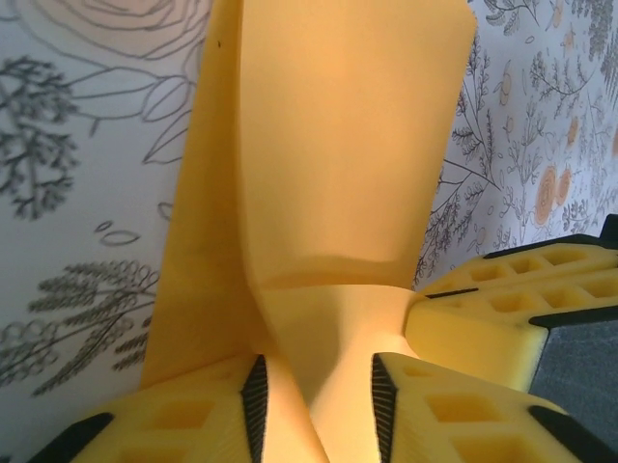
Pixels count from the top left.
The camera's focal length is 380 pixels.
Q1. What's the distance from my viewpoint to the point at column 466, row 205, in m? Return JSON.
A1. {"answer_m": 0.163}

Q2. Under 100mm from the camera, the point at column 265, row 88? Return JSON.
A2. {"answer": true}

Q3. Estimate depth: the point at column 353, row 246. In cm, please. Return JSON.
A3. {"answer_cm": 11.2}

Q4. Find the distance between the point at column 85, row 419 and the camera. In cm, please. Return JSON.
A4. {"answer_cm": 6.3}

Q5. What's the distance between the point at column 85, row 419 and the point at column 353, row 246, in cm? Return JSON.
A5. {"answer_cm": 7.5}

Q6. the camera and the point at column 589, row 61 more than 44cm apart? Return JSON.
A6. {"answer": false}

